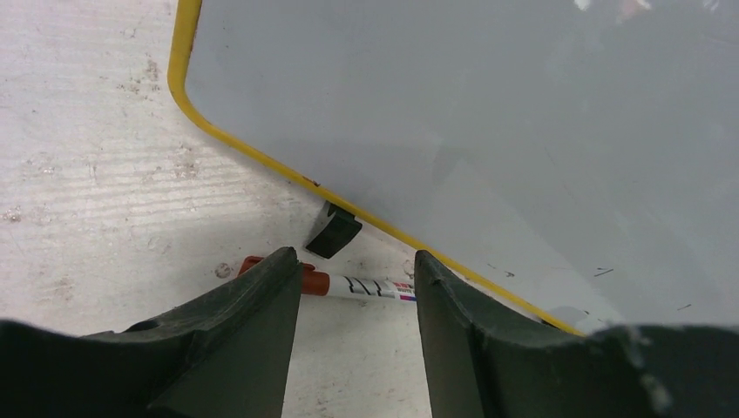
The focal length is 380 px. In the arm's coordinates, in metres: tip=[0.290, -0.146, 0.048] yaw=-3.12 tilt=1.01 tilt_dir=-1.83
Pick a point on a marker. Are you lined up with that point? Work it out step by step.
Marker: pixel (322, 283)
Going straight down, the gripper lands at: (329, 253)
Gap right in the picture ≈ -0.003 m
Gap up in the picture ≈ -0.014 m
Picture right, in the arm's axes = (cos(yaw), sin(yaw)) = (cos(-3.12), sin(-3.12)) = (-1.000, -0.022)
Picture up, in the arm's axes = (-sin(yaw), cos(yaw)) = (0.022, -1.000)
Move = gap right · picture right + gap up · picture up = -0.003 · (-1.000, -0.022) + (-0.014) · (0.022, -1.000) = (0.003, 0.014) m
New position = tip + move = (0.290, -0.146) + (0.003, 0.014) = (0.293, -0.132) m
Distance to move = √(0.003² + 0.014²) = 0.014 m
Lined up (within 0.02 m)? 0.014 < 0.02, so yes
